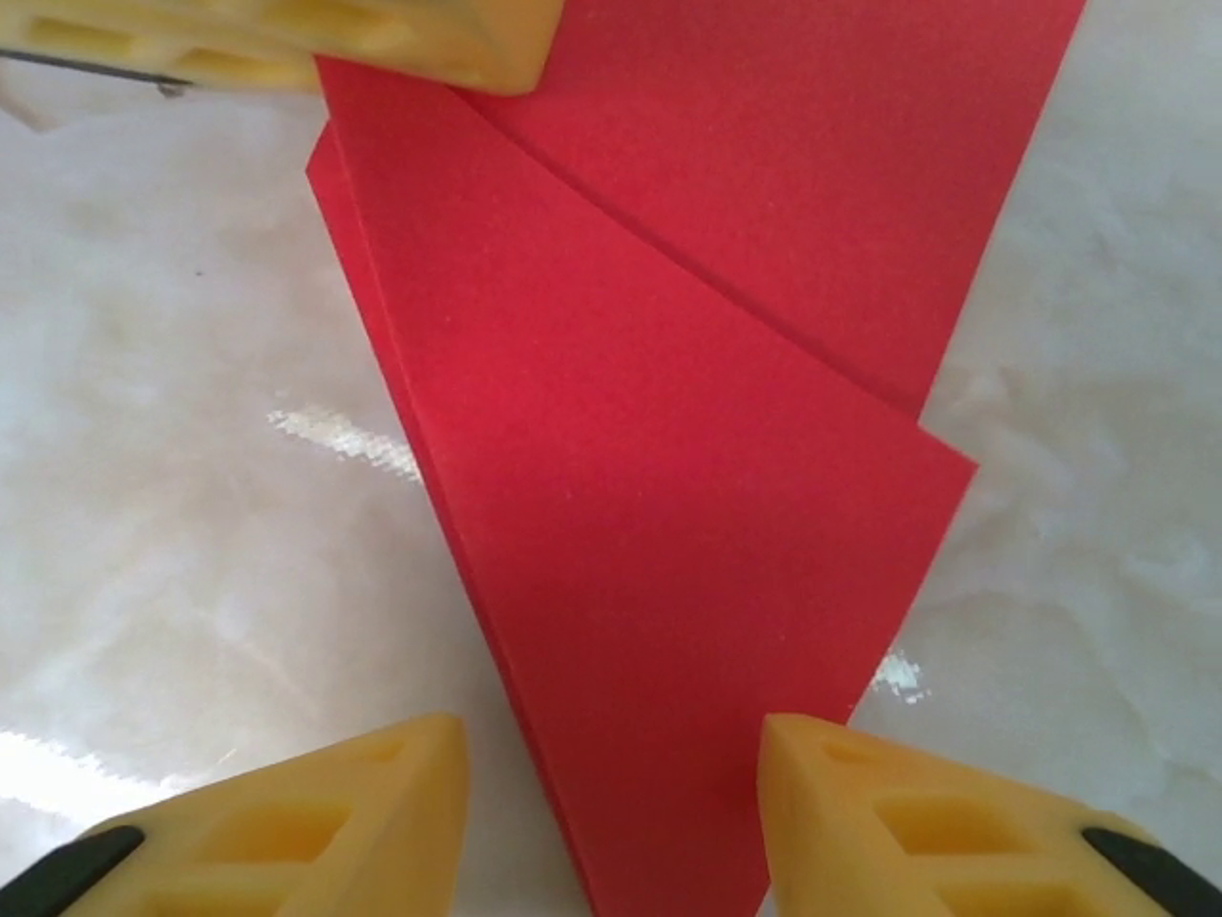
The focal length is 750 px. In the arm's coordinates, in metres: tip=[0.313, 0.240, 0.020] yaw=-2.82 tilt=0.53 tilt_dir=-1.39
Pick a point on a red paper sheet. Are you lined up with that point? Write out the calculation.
Red paper sheet: at (694, 526)
Going straight down, the gripper lands at: (610, 730)
Gap right in the picture ≈ 0.011 m
Gap up in the picture ≈ 0.028 m
Picture right, in the arm's axes = (cos(yaw), sin(yaw)) = (cos(-2.82), sin(-2.82)) = (-0.949, -0.316)
Picture up, in the arm's axes = (-sin(yaw), cos(yaw)) = (0.316, -0.949)
Move = gap right × picture right + gap up × picture up = 0.011 × (-0.949, -0.316) + 0.028 × (0.316, -0.949) = (-0.002, -0.030) m
New position = tip + move = (0.313, 0.240) + (-0.002, -0.030) = (0.311, 0.210) m
Length of the move = √((-0.002)² + (-0.030)²) = 0.030 m
Lined up (within 0.02 m)? 0.030 ≥ 0.02, so no
